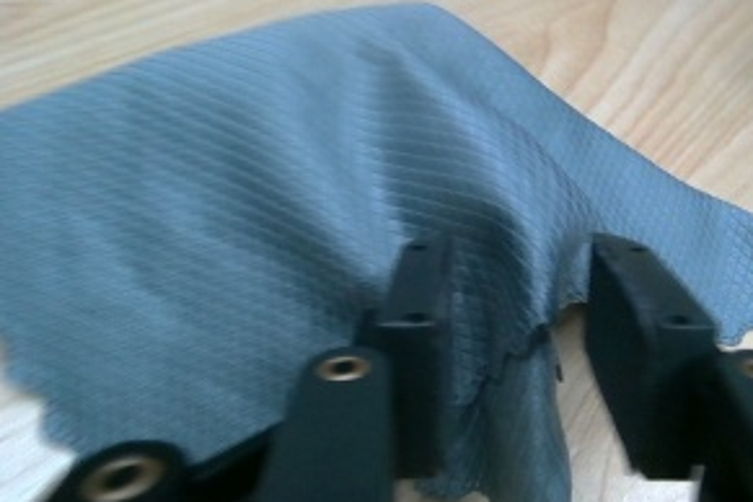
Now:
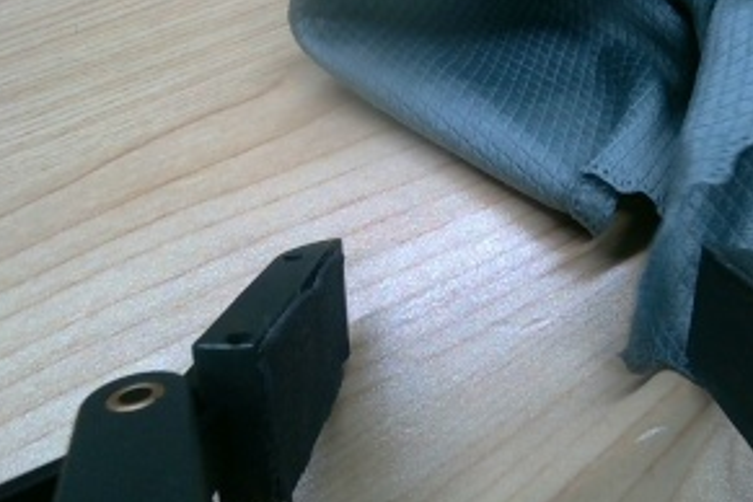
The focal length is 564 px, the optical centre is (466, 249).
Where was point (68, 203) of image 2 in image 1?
out of view
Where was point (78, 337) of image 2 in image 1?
out of view
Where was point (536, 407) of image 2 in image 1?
out of view
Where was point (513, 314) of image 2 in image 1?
hidden
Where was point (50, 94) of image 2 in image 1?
out of view
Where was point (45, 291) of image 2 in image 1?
out of view
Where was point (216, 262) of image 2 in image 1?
out of view
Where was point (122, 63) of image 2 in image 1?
out of view
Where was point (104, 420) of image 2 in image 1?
on the gripper
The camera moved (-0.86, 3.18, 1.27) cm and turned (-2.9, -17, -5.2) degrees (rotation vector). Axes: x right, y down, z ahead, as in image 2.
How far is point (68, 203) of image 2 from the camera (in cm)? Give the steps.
Match in image 1: out of view, so can't triangulate
Estimated depth ≈ 12.2 cm
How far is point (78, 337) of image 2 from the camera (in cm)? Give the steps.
Match in image 1: out of view, so can't triangulate
Estimated depth ≈ 10.6 cm
